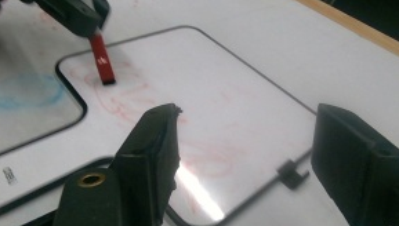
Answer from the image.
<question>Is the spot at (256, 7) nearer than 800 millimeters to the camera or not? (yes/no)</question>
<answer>yes</answer>
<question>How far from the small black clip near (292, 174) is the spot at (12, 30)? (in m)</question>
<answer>0.289 meters</answer>
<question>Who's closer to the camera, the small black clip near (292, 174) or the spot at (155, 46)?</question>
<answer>the small black clip near (292, 174)</answer>
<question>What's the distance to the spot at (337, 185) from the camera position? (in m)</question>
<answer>0.086 meters</answer>
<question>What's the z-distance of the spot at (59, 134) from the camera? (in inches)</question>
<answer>8.4 inches</answer>
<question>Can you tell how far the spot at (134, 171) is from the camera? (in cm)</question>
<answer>7.3 centimeters</answer>
